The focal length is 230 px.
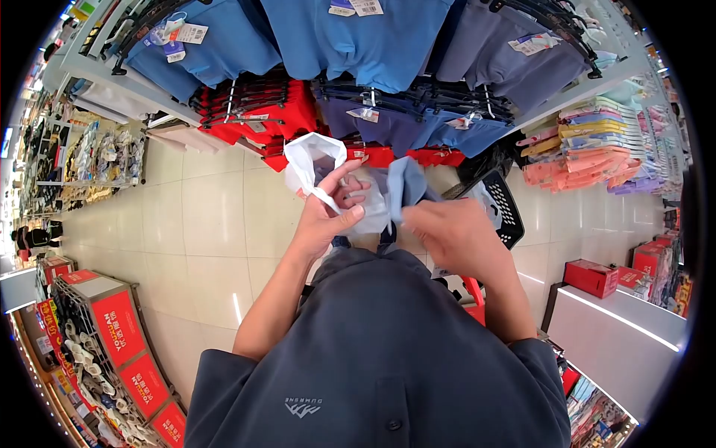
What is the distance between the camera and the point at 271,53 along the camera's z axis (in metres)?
0.391

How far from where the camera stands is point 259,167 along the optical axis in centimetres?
143.1

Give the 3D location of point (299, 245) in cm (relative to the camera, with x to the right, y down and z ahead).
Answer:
(-7.0, 3.4, 32.6)

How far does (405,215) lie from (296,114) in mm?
534

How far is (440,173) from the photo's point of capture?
1.326 m

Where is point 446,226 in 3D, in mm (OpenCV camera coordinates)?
(94, 4, 206)

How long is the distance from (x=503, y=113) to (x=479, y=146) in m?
0.239

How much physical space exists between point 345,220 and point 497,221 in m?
1.133

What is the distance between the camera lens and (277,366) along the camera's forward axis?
0.724 ft

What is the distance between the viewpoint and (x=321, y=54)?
1.367ft

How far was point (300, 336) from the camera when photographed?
272 mm

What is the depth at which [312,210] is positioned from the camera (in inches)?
12.81

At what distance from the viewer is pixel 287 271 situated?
1.082ft

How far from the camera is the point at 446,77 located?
1.423 ft

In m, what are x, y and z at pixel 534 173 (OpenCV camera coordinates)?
(0.906, -0.233, 0.819)

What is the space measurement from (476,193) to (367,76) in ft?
2.815
